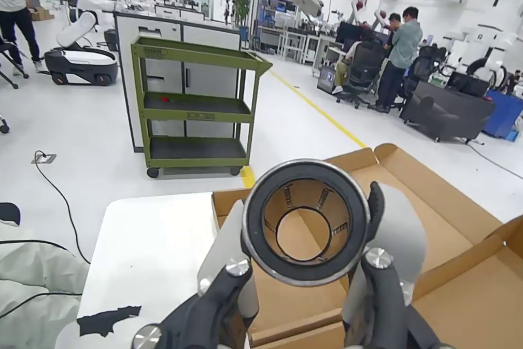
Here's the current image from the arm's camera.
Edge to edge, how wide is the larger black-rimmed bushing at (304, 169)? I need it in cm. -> Around 4.9 cm.
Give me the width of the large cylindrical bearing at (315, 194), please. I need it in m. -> Around 0.049 m.
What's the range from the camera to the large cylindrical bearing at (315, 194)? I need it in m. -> Around 0.110 m.
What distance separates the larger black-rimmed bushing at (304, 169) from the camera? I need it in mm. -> Around 99 mm.
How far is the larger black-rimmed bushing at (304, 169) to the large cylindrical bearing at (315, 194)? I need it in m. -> Around 0.016 m.
